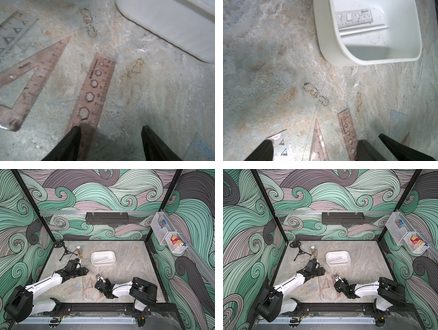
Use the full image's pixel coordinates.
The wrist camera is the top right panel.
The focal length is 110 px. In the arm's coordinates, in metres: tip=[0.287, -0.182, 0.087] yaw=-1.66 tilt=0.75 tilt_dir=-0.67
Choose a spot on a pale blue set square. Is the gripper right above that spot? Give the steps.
Pale blue set square: at (397, 115)
Spot straight below the gripper: (291, 126)
Error right in the picture: about 0.282 m
Error up in the picture: about -0.002 m
Picture right, in the arm's axes = (cos(yaw), sin(yaw)) = (cos(-1.66), sin(-1.66)) = (-0.089, -0.996)
Picture up, in the arm's axes = (-sin(yaw), cos(yaw)) = (0.996, -0.089)
Move = error right * picture right + error up * picture up = 0.282 * (-0.089, -0.996) + (-0.002) * (0.996, -0.089) = (-0.027, -0.281) m
Target = tip + move = (0.287, -0.182) + (-0.027, -0.281) = (0.260, -0.463) m
Length of the move = sqrt((-0.027)^2 + (-0.281)^2) = 0.282 m
Lined up (within 0.02 m)? 0.282 >= 0.02, so no
